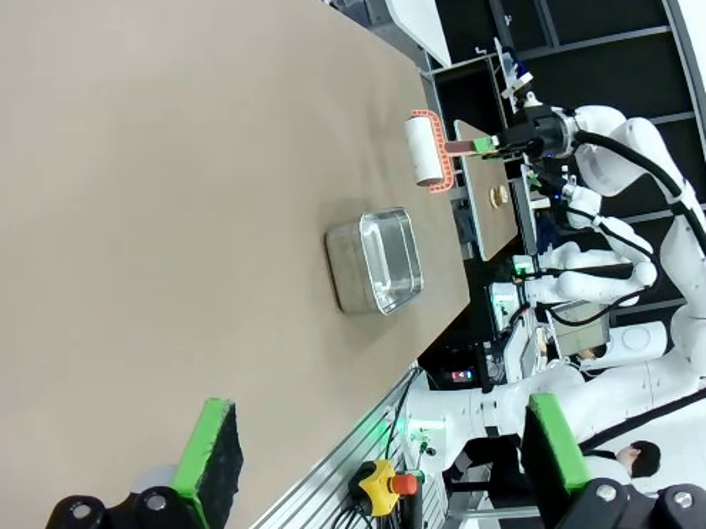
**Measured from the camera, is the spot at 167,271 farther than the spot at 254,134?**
No

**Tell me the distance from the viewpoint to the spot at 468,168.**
Approx. 80.6 inches

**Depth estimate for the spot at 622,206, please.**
Approx. 170.5 inches

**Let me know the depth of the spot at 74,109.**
Approx. 12.6 inches

